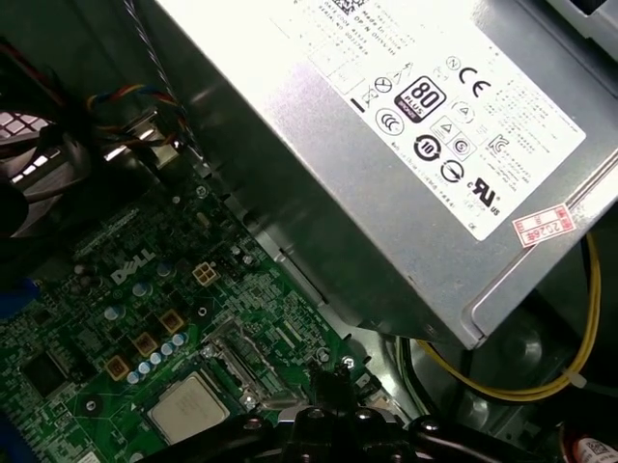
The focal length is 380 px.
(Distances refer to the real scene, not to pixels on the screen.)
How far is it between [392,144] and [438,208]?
0.063ft

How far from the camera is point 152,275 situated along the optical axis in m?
0.22

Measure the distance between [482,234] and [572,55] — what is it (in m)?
0.06

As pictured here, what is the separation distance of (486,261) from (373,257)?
2.6 cm

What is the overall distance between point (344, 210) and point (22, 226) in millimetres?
144

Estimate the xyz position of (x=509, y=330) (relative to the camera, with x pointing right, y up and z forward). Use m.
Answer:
(0.129, -0.059, 0.242)

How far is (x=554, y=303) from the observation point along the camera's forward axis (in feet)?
0.75

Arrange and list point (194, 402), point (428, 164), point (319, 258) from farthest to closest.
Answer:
point (194, 402)
point (319, 258)
point (428, 164)

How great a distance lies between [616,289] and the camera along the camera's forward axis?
0.18m

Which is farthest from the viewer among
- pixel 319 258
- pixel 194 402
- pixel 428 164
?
pixel 194 402

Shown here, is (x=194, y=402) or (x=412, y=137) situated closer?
(x=412, y=137)

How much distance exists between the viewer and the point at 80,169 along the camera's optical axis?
156 millimetres

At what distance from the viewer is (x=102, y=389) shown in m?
0.20

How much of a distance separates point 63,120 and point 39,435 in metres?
0.17

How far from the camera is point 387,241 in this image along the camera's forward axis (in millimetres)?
88

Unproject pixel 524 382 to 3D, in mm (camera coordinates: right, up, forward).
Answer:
(135, -90, 236)

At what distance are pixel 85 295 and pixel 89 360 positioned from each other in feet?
0.12

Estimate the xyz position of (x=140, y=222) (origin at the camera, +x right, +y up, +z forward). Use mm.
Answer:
(-99, 9, 225)

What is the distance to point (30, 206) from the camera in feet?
0.53

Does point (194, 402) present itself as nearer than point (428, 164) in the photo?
No

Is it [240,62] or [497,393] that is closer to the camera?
[240,62]

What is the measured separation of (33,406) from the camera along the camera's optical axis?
0.20 meters

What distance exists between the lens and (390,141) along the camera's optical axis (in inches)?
3.66
